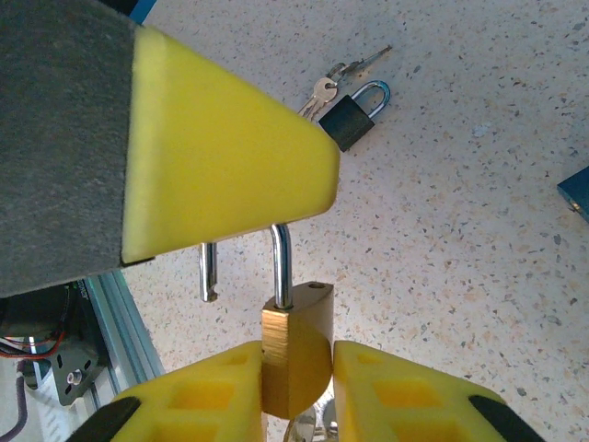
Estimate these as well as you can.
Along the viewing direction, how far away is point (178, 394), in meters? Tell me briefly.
0.068 m or so.

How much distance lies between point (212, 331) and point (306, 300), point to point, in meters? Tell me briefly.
Best guess: 0.208 m.

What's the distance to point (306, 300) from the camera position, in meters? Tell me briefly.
Estimated at 0.088 m.

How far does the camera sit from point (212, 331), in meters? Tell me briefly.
Maybe 0.275 m.

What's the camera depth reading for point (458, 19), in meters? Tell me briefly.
0.231 m.

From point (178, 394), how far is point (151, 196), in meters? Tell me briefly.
Straight line: 0.039 m.

